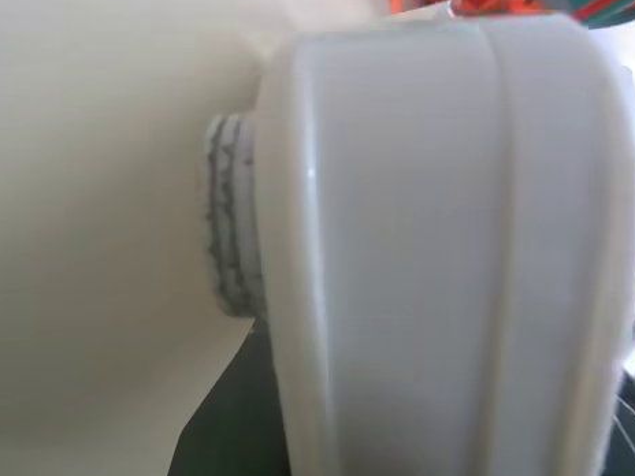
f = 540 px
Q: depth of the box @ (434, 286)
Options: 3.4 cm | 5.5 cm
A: 5.5 cm
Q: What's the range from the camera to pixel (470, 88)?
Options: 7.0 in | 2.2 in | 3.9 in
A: 2.2 in
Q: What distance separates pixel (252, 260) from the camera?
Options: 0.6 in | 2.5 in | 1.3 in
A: 2.5 in
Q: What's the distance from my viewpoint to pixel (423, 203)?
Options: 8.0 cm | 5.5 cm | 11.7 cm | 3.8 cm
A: 5.5 cm
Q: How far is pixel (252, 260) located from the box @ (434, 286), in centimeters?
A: 2.1 cm
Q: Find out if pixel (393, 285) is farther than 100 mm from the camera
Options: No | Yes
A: No
